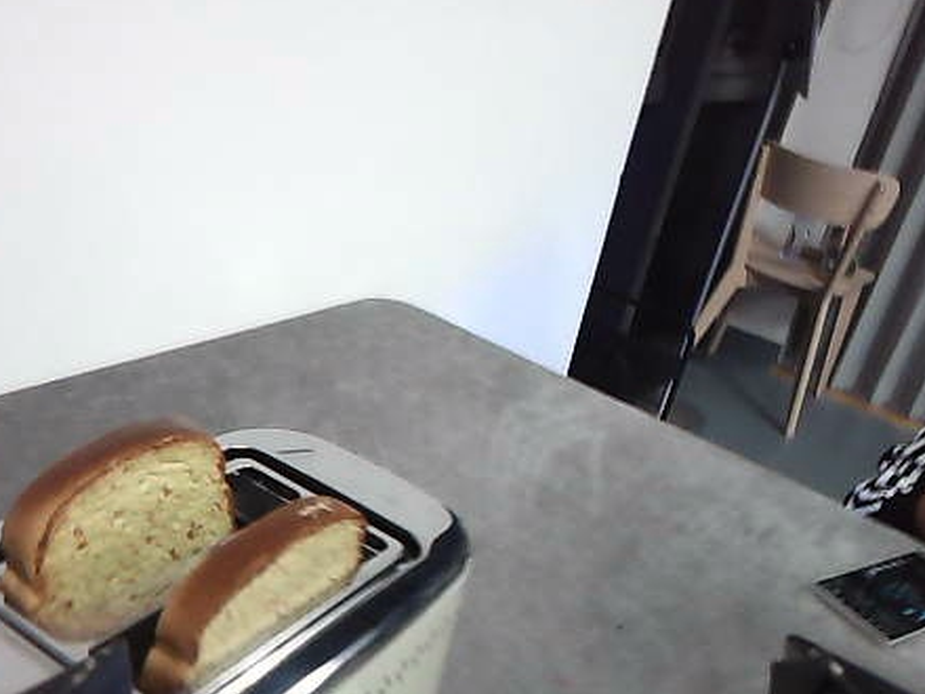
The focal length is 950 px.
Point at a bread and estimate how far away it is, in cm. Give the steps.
Position in the image: (127, 514)
Opposite edges: (26, 613), (206, 433)
Span in pixels = √((206 − 26)² + (613 − 433)²) = 255 px
Real span ≈ 10.3 cm
Depth = focal length × real span ÷ span in pixels = 950 × 10.3 ÷ 255 = 38.4 cm
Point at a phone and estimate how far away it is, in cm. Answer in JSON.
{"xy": [907, 594], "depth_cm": 83.1}
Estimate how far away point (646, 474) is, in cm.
94.3
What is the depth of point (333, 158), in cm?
103.9
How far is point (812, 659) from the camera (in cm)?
12.4
